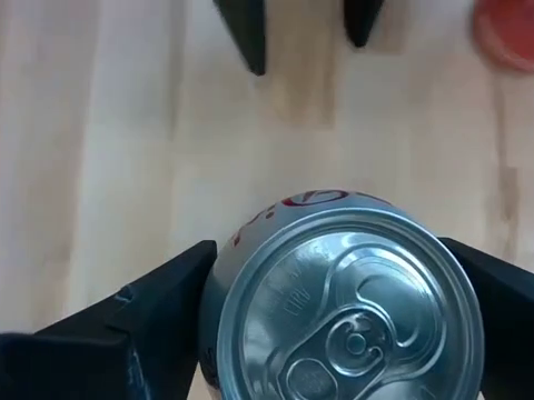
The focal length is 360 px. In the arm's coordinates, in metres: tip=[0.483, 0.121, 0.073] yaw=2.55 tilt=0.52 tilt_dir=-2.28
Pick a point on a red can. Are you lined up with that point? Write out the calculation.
Red can: pixel (530, 31)
Where the gripper would land: (333, 260)
Gap right in the picture ≈ 0.116 m
Gap up in the picture ≈ 0.119 m
Picture right, in the arm's axes = (cos(yaw), sin(yaw)) = (cos(2.55), sin(2.55)) = (-0.830, 0.558)
Picture up, in the arm's axes = (-sin(yaw), cos(yaw)) = (-0.558, -0.830)
Move = gap right * picture right + gap up * picture up = 0.116 * (-0.830, 0.558) + 0.119 * (-0.558, -0.830) = (-0.163, -0.034) m
Goal = tip + move = (0.483, 0.121) + (-0.163, -0.034) = (0.320, 0.087) m
Length of the move = sqrt((-0.163)^2 + (-0.034)^2) = 0.167 m
Lined up (within 0.02 m)? 0.167 >= 0.02, so no
